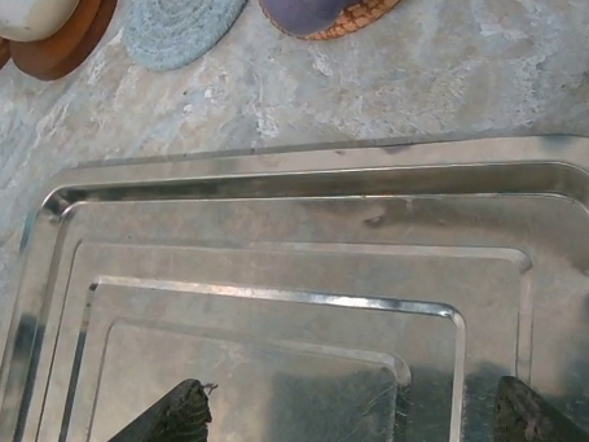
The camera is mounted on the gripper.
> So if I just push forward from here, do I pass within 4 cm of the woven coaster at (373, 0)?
no
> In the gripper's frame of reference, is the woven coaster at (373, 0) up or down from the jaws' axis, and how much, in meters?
0.062 m up
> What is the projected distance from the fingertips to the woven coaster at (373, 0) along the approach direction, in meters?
about 0.191 m
